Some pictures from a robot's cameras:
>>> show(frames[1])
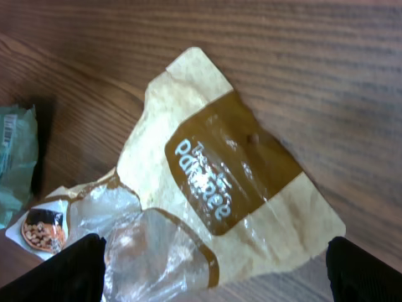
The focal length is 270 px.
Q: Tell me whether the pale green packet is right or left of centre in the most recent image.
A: left
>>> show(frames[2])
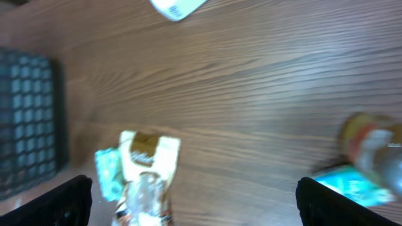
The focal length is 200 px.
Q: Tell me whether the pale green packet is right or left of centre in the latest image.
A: right
